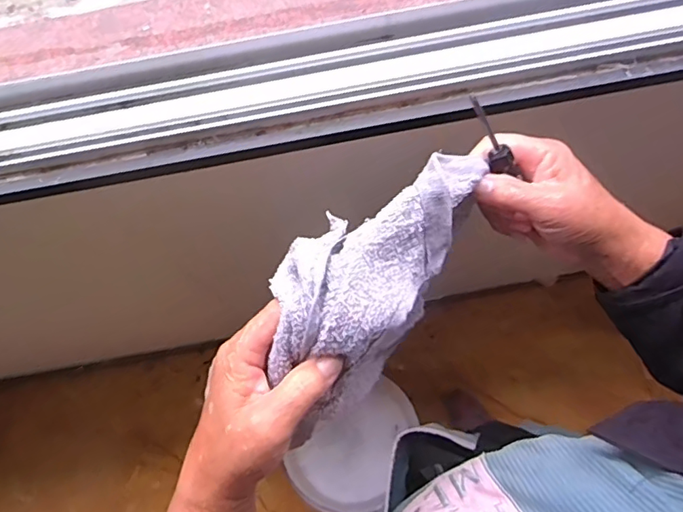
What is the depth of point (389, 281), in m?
0.314
